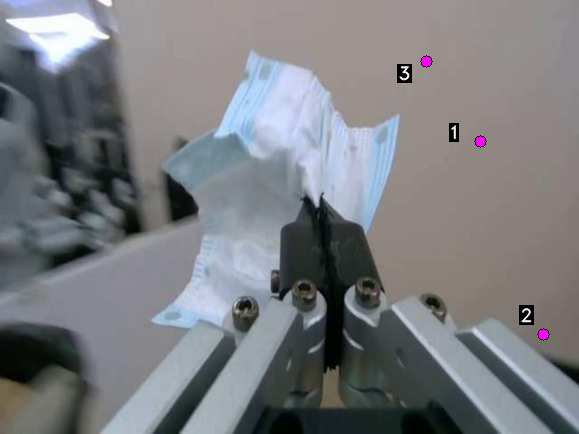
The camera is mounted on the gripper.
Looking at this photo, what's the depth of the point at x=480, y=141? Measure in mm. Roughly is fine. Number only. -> 797
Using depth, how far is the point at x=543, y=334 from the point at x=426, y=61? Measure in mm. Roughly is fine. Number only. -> 647
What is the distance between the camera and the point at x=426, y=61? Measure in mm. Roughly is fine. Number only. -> 836
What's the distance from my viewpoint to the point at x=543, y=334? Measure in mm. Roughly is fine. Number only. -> 791
